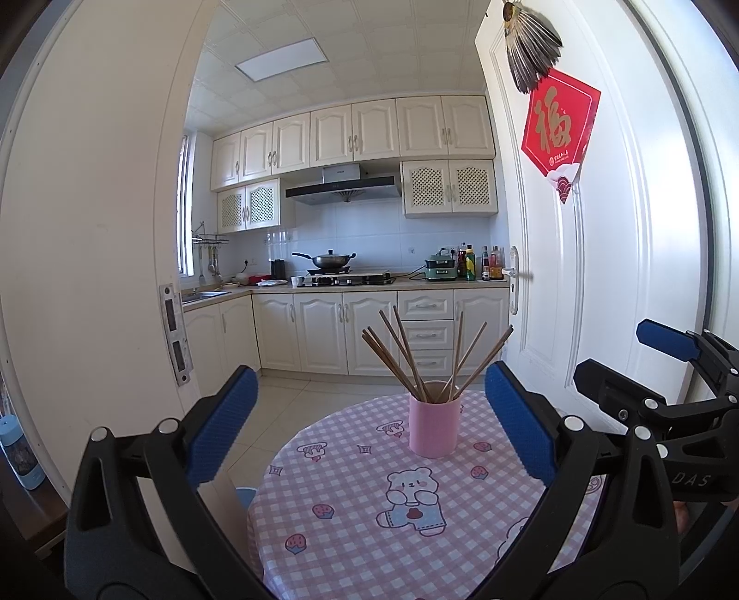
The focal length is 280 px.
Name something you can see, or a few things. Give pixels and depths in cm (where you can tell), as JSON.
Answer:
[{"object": "pink cup", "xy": [434, 425], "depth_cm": 37.9}, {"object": "white door", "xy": [578, 277], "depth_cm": 56.8}, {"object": "brown chopsticks", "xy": [457, 355]}, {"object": "round table", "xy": [351, 545]}]

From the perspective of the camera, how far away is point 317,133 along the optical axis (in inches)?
83.41

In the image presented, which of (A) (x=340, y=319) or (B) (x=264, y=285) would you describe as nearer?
(A) (x=340, y=319)

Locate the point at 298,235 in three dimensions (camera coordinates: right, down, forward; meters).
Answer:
(-0.710, -0.474, 2.663)

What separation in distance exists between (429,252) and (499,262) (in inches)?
26.28

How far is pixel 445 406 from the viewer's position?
375 mm

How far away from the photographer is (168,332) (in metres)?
0.308

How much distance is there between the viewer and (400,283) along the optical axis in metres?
2.121

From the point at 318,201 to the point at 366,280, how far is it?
85.0 centimetres

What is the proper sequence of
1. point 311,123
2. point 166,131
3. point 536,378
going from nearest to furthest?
point 166,131
point 536,378
point 311,123

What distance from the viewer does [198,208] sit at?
7.360ft

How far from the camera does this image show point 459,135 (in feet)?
6.305

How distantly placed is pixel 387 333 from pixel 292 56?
204.5 centimetres

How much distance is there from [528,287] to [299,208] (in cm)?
228.3

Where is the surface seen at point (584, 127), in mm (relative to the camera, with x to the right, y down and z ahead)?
(487, -360, 442)

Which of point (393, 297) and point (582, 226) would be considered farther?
point (393, 297)

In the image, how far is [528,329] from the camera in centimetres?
87.2

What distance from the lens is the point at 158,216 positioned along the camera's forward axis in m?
0.283
